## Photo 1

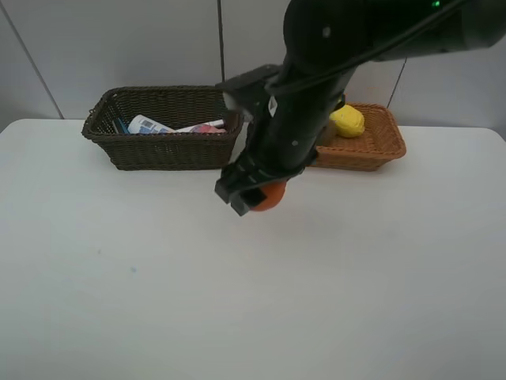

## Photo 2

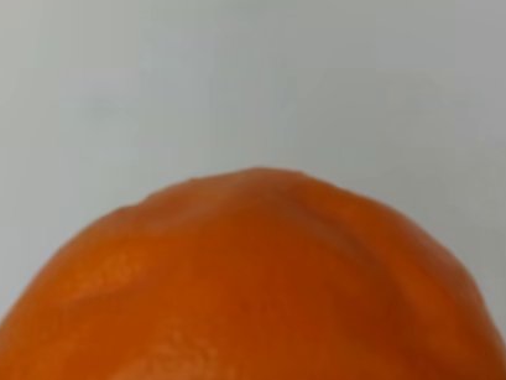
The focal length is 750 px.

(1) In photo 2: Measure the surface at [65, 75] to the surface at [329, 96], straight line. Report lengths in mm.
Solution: 81 mm
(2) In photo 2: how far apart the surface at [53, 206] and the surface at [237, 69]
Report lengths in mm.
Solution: 72 mm
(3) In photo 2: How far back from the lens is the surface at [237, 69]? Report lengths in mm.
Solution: 232 mm
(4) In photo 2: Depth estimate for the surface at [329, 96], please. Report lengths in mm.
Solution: 236 mm
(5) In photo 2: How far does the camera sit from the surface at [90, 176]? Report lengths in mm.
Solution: 236 mm
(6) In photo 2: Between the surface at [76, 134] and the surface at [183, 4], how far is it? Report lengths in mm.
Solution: 51 mm
